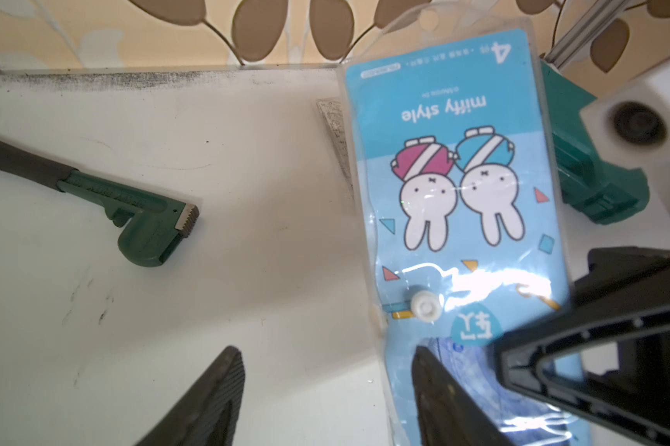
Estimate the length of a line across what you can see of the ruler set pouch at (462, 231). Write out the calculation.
True span ~ 8.0 cm
Edges: (367, 245), (558, 218)
Span in pixels = sqrt((558 - 367)**2 + (245 - 218)**2) = 193 px
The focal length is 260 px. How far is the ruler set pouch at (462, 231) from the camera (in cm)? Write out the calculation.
Distance = focal length * true span / span in pixels = 260 * 8.0 / 193 = 10.8 cm
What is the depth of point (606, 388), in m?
0.11
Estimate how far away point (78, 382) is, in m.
0.19
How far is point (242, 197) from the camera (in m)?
0.28
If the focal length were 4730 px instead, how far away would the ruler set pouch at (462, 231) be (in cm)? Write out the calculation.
Distance = focal length * true span / span in pixels = 4730 * 8.0 / 193 = 196.1 cm
